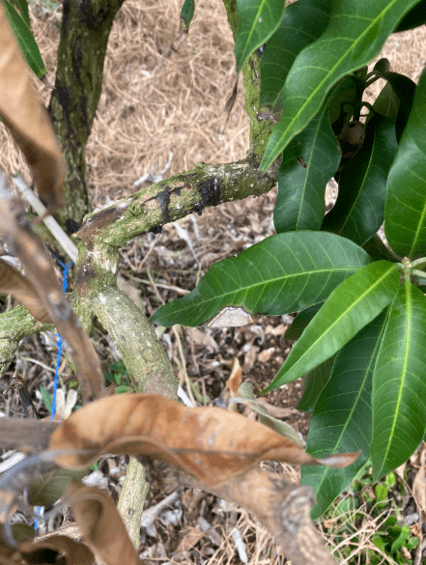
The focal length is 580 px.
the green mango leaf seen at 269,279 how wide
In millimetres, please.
Just about 57 millimetres.
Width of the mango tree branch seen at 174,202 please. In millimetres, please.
Probably around 36 millimetres.
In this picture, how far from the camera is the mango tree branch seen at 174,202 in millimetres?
The camera is 505 millimetres from the mango tree branch seen at 174,202.
